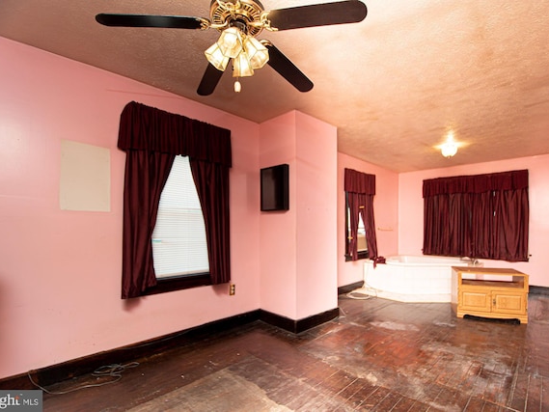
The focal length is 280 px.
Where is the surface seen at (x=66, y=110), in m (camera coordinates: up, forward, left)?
(0.77, 2.30, 1.68)

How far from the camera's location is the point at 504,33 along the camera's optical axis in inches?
70.7

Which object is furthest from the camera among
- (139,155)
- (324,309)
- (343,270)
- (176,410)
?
(343,270)

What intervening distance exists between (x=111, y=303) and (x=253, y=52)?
2347 mm

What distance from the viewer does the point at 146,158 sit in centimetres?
263

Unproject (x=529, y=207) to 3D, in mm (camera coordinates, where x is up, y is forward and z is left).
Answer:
(-36, 4960, -4753)

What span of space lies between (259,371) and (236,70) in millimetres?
2289

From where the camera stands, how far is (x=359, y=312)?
3884 millimetres

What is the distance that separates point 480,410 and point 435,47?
2556 millimetres

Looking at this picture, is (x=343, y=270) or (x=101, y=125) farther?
(x=343, y=270)

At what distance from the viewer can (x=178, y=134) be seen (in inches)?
112

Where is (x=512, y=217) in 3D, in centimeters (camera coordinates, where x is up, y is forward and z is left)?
(-22, 502, -449)

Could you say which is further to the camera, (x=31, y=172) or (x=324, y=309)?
(x=324, y=309)

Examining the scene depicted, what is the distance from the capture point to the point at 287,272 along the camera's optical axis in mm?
3237

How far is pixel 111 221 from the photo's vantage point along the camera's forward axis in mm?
2495

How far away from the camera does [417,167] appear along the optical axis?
6.00 m

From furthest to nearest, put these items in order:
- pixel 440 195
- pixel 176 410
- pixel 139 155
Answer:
pixel 440 195, pixel 139 155, pixel 176 410

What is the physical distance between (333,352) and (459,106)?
9.62 ft

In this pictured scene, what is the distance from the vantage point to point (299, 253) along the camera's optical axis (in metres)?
3.17

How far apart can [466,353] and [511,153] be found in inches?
159

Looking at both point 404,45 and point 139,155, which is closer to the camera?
point 404,45

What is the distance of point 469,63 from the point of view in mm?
2163

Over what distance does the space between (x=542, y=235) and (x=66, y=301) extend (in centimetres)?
705
